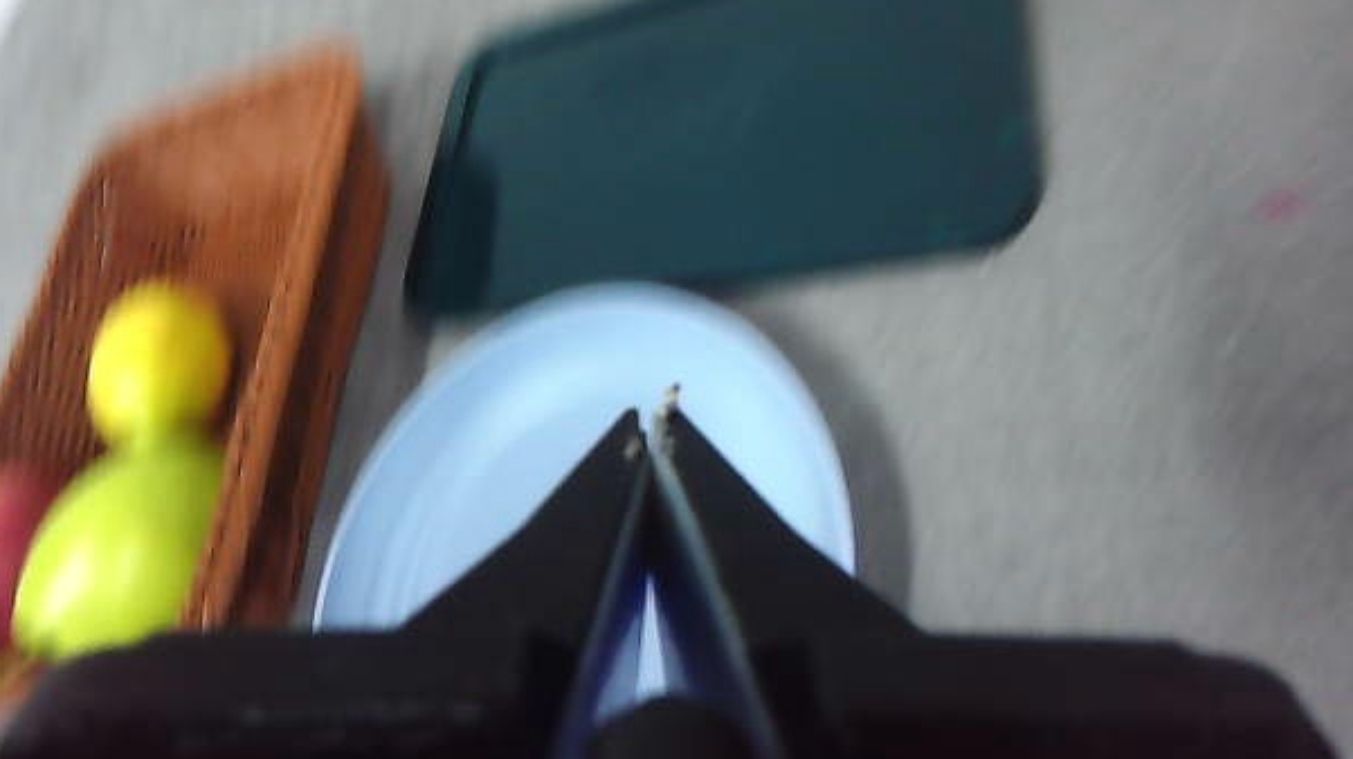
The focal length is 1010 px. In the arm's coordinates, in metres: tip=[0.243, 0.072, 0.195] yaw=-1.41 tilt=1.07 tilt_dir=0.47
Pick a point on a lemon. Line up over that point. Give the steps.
Lemon: pixel (158, 355)
Spot straight below the gripper: (1007, 740)
Offset right in the picture ≈ -0.317 m
Offset up in the picture ≈ 0.167 m
Picture right, in the arm's axes = (cos(yaw), sin(yaw)) = (cos(-1.41), sin(-1.41)) = (0.160, -0.987)
Picture up, in the arm's axes = (-sin(yaw), cos(yaw)) = (0.987, 0.160)
Move = offset right × picture right + offset up × picture up = -0.317 × (0.160, -0.987) + 0.167 × (0.987, 0.160) = (0.114, 0.340) m
New position = tip + move = (0.243, 0.072) + (0.114, 0.340) = (0.357, 0.412) m
Distance to move = √(0.114² + 0.340²) = 0.359 m
Lined up to begin with (within 0.02 m)? 0.359 ≥ 0.02, so no
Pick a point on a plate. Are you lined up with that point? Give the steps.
Plate: pixel (524, 423)
Spot straight below the gripper: (1007, 740)
Offset right in the picture ≈ -0.152 m
Offset up in the picture ≈ 0.118 m
Picture right, in the arm's axes = (cos(yaw), sin(yaw)) = (cos(-1.41), sin(-1.41)) = (0.160, -0.987)
Picture up, in the arm's axes = (-sin(yaw), cos(yaw)) = (0.987, 0.160)
Move = offset right × picture right + offset up × picture up = -0.152 × (0.160, -0.987) + 0.118 × (0.987, 0.160) = (0.092, 0.169) m
New position = tip + move = (0.243, 0.072) + (0.092, 0.169) = (0.335, 0.241) m
Distance to move = √(0.092² + 0.169²) = 0.192 m
Lined up (within 0.02 m)? 0.192 ≥ 0.02, so no
